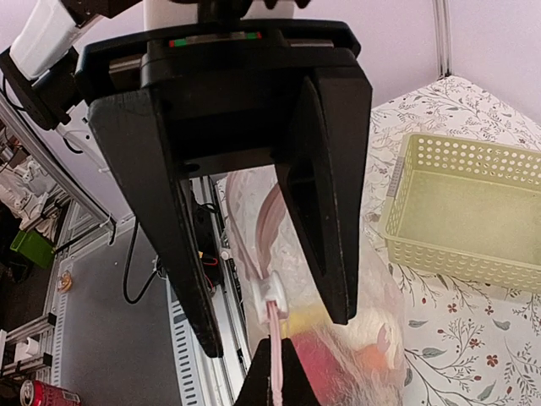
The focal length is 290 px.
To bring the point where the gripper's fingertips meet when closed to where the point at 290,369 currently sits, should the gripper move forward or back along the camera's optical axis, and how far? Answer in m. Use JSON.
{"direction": "back", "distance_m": 0.022}

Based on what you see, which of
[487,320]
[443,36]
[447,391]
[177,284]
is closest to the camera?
[177,284]

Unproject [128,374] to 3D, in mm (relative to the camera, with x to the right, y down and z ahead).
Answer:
(-251, 304, 402)

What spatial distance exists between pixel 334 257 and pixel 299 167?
0.04m

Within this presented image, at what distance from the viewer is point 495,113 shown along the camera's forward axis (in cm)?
49.4

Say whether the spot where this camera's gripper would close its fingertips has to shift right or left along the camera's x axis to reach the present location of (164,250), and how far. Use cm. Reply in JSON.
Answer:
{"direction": "left", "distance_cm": 2.9}

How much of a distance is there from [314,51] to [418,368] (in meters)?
0.36

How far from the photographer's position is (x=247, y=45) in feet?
0.26

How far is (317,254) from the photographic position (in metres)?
0.10

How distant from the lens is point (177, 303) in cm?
47.5

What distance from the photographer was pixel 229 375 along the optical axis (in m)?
0.36

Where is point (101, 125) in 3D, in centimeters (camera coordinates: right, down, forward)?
(-4.5, -2.0, 6.5)

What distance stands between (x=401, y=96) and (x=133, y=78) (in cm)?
70.7

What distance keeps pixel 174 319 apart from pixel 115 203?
14.57 inches

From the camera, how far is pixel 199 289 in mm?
73

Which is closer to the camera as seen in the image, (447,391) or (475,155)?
(447,391)

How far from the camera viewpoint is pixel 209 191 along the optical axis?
2.112 ft

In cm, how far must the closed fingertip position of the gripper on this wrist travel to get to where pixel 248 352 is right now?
32.9

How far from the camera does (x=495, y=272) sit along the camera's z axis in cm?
27.8

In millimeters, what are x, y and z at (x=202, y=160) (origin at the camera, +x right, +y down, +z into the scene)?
(-29, -17, 118)

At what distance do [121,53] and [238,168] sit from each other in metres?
0.07

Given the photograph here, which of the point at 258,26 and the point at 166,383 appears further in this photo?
the point at 166,383

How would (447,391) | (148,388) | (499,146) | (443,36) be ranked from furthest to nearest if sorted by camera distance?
(443,36) → (148,388) → (499,146) → (447,391)

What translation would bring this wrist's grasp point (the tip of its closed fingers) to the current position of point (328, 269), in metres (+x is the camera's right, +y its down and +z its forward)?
(0.017, -0.030, -0.003)

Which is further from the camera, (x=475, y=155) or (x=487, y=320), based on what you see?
(x=475, y=155)

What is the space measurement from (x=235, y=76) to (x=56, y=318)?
30.95 inches

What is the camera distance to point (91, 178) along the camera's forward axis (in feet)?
1.97
